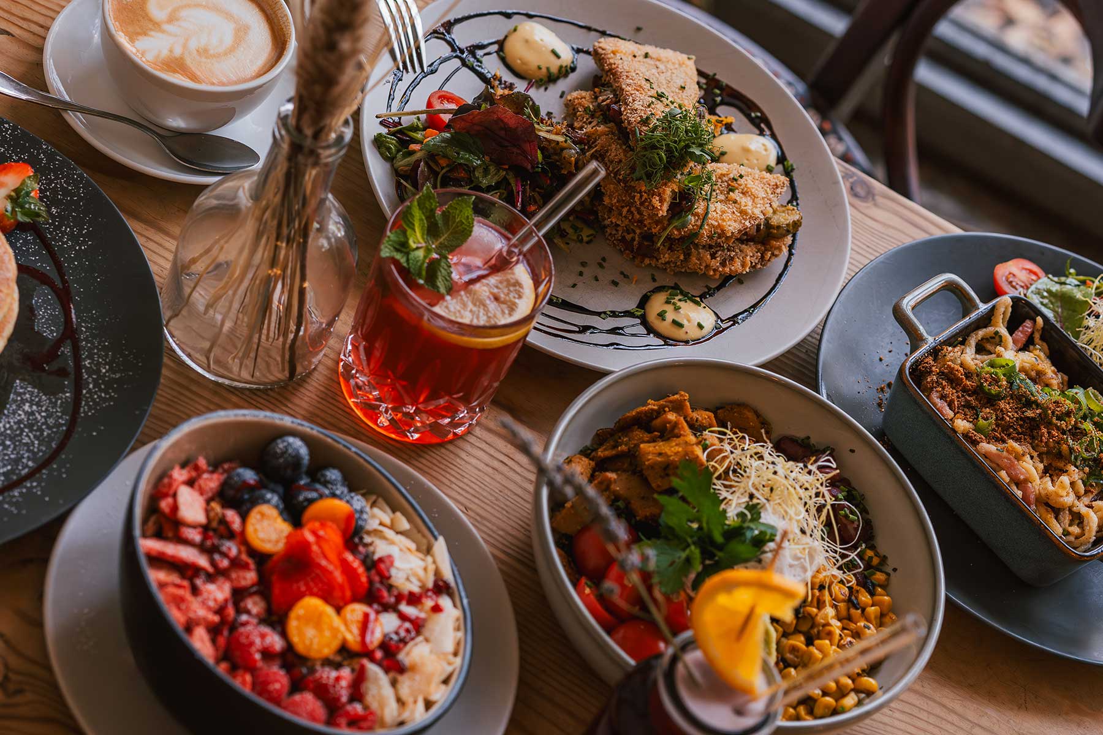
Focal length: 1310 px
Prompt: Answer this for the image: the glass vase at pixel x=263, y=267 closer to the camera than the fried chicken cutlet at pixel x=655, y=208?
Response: Yes.

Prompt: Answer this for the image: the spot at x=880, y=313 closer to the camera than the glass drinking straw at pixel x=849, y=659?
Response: No.

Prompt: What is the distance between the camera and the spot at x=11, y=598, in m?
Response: 0.551 m.

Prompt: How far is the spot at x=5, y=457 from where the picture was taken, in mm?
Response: 555 mm.

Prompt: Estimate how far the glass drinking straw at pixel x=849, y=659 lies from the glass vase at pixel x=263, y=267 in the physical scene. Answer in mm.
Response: 309 mm.

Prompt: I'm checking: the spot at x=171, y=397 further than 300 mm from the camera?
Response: Yes.

